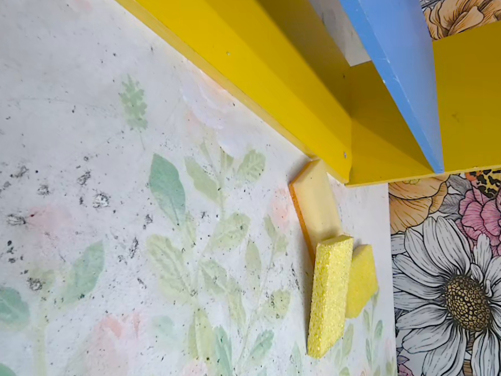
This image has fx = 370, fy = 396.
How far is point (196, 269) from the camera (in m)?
0.29
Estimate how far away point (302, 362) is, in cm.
41.4
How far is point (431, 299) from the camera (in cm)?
79.9
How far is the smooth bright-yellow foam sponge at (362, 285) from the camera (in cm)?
53.3
